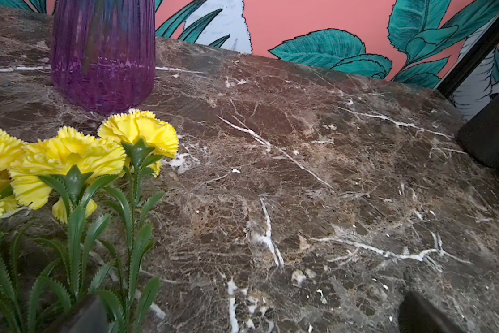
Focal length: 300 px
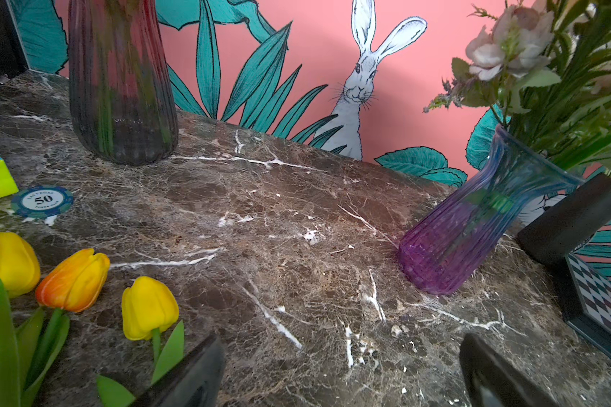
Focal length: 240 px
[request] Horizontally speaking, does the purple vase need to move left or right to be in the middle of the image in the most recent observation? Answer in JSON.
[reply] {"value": "left"}
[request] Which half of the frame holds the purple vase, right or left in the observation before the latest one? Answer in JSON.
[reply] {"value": "left"}
